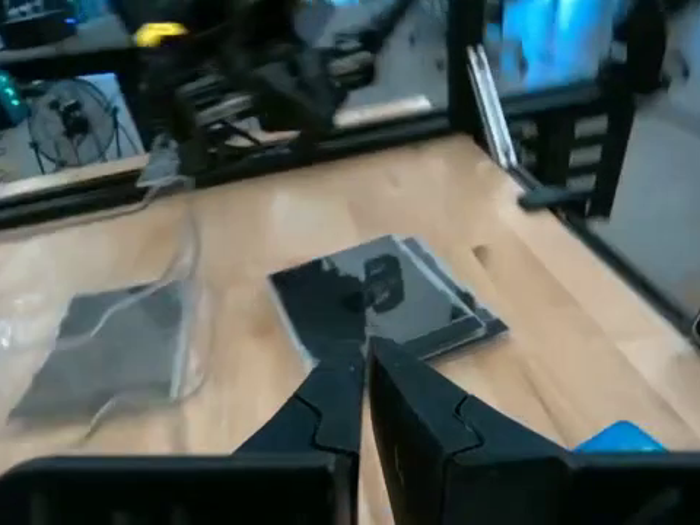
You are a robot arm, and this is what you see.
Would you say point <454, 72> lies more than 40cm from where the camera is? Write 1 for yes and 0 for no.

1

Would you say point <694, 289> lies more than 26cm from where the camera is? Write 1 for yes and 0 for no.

1

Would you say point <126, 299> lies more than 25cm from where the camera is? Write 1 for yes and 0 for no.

1

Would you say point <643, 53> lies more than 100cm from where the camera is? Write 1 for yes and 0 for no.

0

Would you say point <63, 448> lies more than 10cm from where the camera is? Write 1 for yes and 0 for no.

1

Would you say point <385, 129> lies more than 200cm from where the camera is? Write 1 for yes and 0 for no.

0

